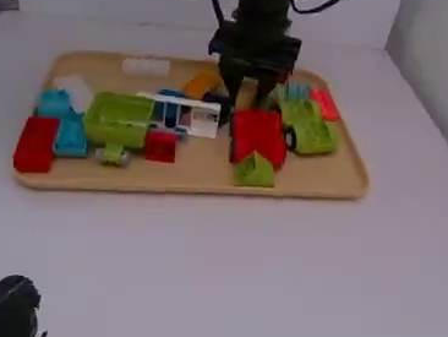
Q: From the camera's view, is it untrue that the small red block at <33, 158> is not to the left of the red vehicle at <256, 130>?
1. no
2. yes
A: 2
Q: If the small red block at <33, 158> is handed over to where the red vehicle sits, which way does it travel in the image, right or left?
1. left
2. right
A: 2
